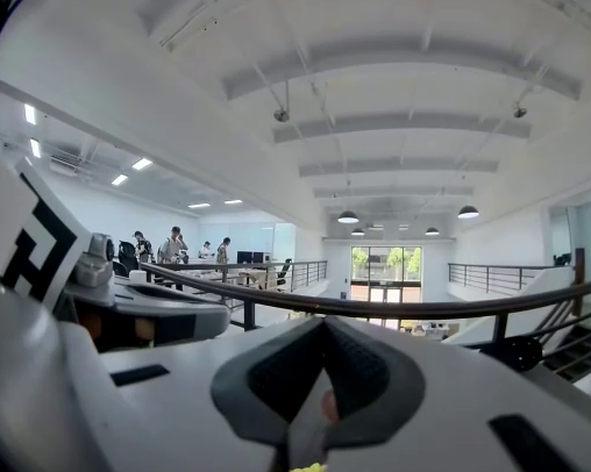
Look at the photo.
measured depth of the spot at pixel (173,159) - 5.9 ft.
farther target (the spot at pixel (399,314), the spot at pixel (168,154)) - The spot at pixel (168,154).
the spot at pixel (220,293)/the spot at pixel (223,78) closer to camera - The spot at pixel (220,293).
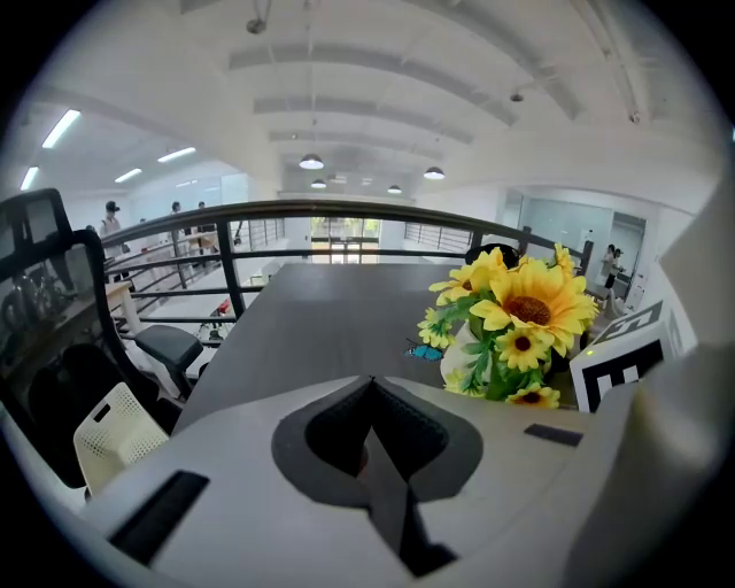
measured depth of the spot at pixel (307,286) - 1.5 ft.
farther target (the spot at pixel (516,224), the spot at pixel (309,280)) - The spot at pixel (516,224).
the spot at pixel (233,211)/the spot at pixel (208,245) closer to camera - The spot at pixel (233,211).
